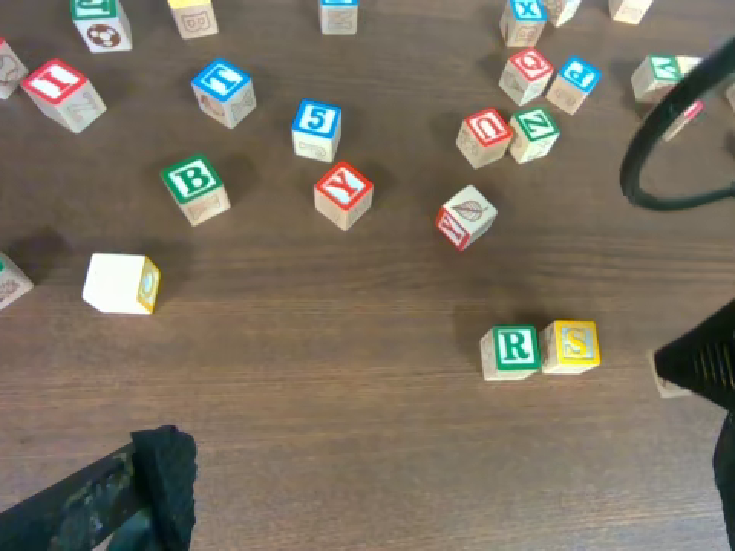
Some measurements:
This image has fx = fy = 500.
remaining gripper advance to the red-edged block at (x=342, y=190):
26 centimetres
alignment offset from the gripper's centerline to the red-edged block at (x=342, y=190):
7 centimetres to the left, then 3 centimetres down
